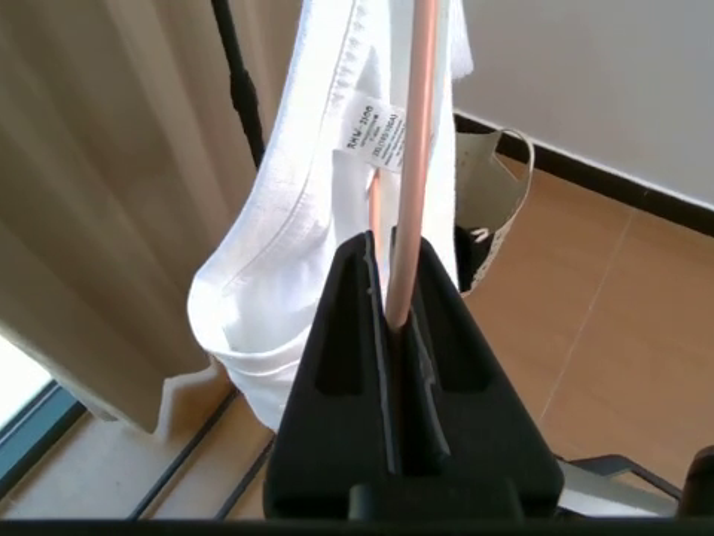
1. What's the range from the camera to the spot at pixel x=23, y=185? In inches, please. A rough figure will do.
roughly 26 inches
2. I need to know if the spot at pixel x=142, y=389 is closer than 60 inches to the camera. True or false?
true
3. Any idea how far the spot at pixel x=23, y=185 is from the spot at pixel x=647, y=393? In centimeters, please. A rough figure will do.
roughly 131 centimeters
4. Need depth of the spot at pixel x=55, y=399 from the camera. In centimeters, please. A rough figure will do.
roughly 119 centimeters
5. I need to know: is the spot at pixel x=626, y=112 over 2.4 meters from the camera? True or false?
false
